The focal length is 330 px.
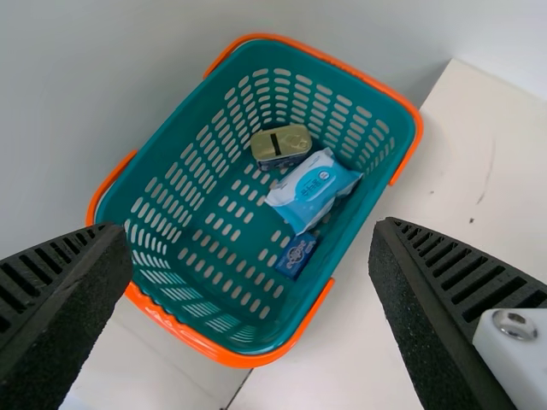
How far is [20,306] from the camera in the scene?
75mm

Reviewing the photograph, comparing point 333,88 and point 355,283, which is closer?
point 355,283

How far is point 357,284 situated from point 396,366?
0.096 metres

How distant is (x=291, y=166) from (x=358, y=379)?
1.159 ft

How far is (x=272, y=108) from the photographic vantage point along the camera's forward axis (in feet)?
1.888

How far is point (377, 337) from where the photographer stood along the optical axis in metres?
0.377

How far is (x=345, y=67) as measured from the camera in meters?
0.457

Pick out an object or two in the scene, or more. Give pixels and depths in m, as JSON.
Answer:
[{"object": "gold-topped tin", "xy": [281, 143], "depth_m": 0.562}, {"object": "white-and-blue wet wipes pack", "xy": [314, 189], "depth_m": 0.530}, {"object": "teal basket", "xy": [161, 136], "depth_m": 0.401}, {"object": "small dark-blue packet", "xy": [297, 255], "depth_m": 0.519}]

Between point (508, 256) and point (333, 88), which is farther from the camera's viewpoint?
point (333, 88)

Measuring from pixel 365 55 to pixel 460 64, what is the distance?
0.521ft

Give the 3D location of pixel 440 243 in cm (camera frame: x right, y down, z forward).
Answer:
(4.8, 1.3, 9.5)

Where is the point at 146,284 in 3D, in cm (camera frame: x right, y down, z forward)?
(-13.1, 8.8, 34.3)

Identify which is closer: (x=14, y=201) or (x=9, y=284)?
(x=9, y=284)

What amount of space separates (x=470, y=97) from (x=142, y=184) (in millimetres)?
474

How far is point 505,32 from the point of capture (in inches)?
16.99

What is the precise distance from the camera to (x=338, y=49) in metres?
0.614

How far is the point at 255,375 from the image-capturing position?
1.198 feet

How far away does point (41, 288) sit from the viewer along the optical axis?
0.263 feet
